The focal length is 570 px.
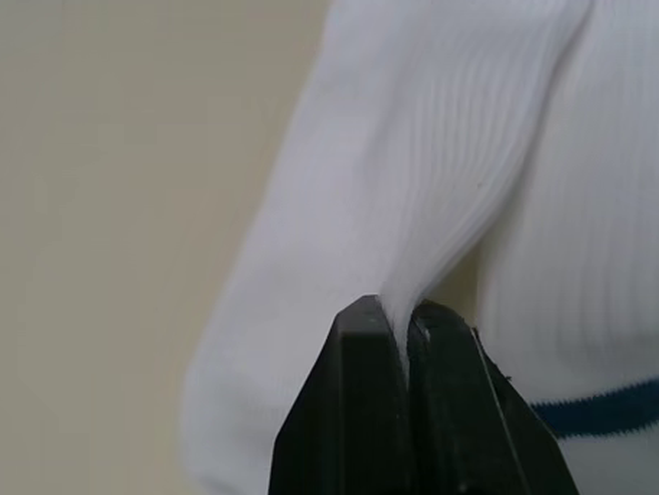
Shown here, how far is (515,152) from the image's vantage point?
0.102 metres

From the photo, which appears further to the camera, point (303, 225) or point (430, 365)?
point (303, 225)

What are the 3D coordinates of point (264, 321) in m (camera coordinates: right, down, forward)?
(-0.014, 0.016, 0.124)

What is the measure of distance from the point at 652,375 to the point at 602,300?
1.3 cm

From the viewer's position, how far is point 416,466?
2.36 inches

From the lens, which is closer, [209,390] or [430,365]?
[430,365]

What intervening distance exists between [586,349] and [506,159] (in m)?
0.036

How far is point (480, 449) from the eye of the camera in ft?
0.197

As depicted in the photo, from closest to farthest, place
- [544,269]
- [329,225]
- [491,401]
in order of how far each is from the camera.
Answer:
[491,401]
[544,269]
[329,225]

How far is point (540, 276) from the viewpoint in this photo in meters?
0.095

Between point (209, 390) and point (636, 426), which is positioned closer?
point (636, 426)

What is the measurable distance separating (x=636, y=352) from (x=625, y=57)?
0.058 meters

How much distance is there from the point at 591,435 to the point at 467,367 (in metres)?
0.029

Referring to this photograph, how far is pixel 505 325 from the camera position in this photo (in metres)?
0.095

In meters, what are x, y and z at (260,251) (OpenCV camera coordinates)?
(-0.016, 0.001, 0.136)

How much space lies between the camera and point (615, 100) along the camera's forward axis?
0.105 meters

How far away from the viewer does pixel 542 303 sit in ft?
0.307

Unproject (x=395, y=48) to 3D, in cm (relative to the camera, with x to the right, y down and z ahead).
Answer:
(1.7, -5.0, 14.5)

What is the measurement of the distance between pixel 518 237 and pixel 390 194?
0.030m

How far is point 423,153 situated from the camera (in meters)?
0.115

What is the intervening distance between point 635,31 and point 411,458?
97 millimetres

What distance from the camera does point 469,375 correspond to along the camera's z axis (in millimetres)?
69

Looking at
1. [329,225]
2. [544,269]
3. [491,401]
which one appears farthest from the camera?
[329,225]
